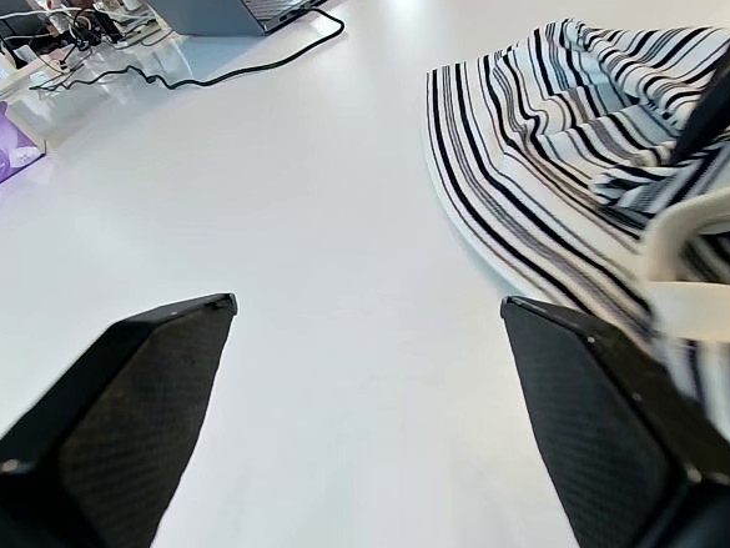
1. Compute the depth of pixel (464, 125) in camera coordinates.
Approximately 10 in.
2. Work out how far pixel (428, 190) is from pixel (184, 194).
Around 8 in.
3. Pixel (265, 471) nearer to the lens than pixel (428, 190)?
yes
